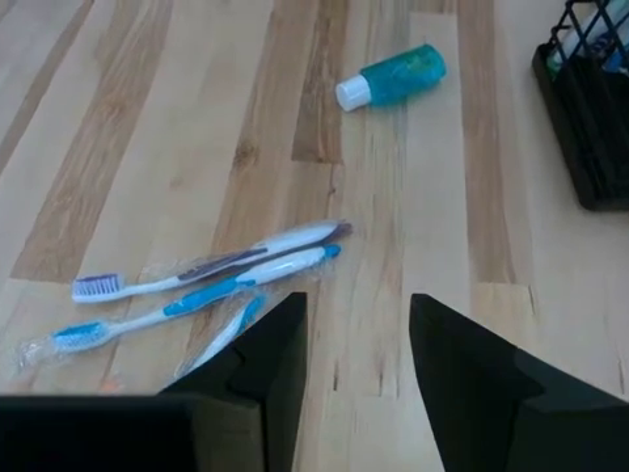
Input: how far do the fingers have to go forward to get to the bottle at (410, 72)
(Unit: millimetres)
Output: Still 269 millimetres.
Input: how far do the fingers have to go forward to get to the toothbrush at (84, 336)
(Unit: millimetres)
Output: Still 120 millimetres.
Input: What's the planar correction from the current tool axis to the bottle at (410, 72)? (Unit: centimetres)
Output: Move the gripper 6.3 centimetres right and 6.0 centimetres up.
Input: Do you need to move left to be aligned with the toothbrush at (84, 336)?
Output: yes
